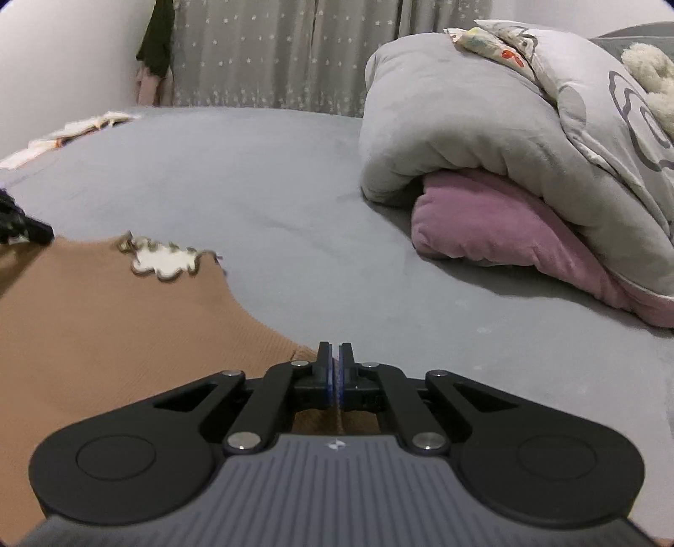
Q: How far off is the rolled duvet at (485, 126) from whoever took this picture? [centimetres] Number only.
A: 24.6
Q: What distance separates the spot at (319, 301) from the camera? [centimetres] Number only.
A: 24.2
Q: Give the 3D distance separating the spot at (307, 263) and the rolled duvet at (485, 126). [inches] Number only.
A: 8.3
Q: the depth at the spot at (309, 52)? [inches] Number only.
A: 68.8
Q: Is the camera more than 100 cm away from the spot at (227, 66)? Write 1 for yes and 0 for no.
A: 1
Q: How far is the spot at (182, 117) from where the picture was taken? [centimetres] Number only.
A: 95.0
